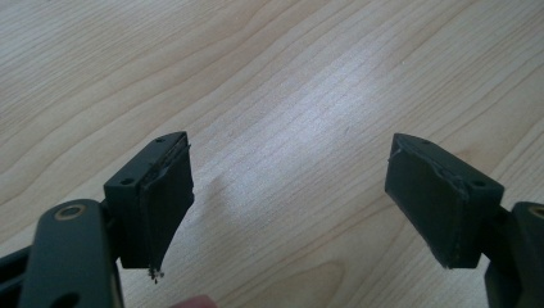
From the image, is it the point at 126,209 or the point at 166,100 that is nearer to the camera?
the point at 126,209

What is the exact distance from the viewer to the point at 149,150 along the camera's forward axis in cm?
8.7

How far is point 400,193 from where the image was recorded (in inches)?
3.75

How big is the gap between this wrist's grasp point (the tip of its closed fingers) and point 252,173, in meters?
0.029

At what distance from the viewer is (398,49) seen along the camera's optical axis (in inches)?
5.84

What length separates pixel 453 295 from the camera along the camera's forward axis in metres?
0.113

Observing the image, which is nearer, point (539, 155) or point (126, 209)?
point (126, 209)

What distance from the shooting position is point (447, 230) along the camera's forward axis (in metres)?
0.075

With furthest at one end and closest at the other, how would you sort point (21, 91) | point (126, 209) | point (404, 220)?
point (21, 91)
point (404, 220)
point (126, 209)

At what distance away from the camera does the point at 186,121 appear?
0.137 metres

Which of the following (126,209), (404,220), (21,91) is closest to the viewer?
(126,209)

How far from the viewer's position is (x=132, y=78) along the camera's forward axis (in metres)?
0.144

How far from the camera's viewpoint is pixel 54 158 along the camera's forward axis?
0.431 ft

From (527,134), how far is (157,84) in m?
0.185

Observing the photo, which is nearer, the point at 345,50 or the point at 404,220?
the point at 404,220

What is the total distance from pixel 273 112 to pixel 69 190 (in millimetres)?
101

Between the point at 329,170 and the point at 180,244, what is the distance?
7.4cm

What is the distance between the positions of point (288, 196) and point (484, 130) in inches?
3.98

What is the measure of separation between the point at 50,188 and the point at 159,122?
57 mm

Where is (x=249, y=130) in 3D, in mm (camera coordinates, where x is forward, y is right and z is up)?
(135, -11, 12)

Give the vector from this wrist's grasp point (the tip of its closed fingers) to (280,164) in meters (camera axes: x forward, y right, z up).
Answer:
(0.022, -0.001, -0.010)

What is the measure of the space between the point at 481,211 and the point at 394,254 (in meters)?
0.057

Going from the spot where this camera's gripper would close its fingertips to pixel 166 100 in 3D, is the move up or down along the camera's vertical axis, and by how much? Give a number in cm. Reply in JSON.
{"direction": "up", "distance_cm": 2.2}

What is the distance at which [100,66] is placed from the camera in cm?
14.6

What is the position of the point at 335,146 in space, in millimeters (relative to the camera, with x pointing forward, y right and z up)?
(132, 30, 3)

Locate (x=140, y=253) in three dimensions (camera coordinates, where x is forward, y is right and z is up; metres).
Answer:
(0.075, -0.036, -0.027)

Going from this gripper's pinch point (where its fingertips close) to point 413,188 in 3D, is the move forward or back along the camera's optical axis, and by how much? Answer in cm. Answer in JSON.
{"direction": "back", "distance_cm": 2.0}
